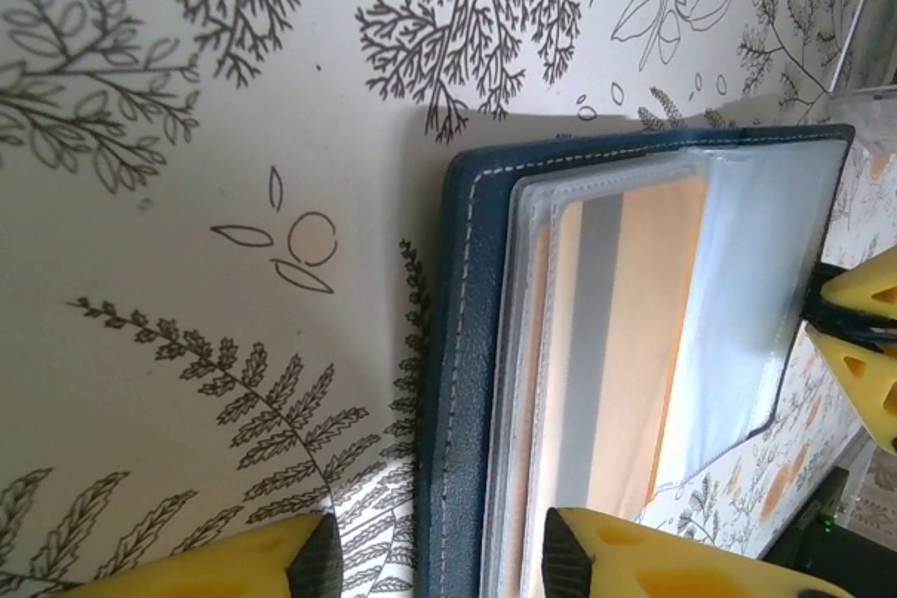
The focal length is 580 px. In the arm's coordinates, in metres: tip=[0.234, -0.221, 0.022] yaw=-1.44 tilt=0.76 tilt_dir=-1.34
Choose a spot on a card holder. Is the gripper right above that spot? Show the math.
Card holder: at (460, 411)
Going straight down, the gripper lands at: (390, 499)
Gap right in the image ≈ 0.008 m
Gap up in the image ≈ 0.018 m
Image right, in the arm's axes = (cos(yaw), sin(yaw)) = (cos(-1.44), sin(-1.44)) = (0.130, -0.991)
Image up, in the arm's axes = (-sin(yaw), cos(yaw)) = (0.991, 0.130)
Move = gap right · image right + gap up · image up = 0.008 · (0.130, -0.991) + 0.018 · (0.991, 0.130) = (0.019, -0.006) m
New position = tip + move = (0.234, -0.221) + (0.019, -0.006) = (0.253, -0.227) m
Distance to move = √(0.019² + (-0.006)²) = 0.01992 m
Lined up (within 0.02 m)? 0.01992 < 0.02, so yes
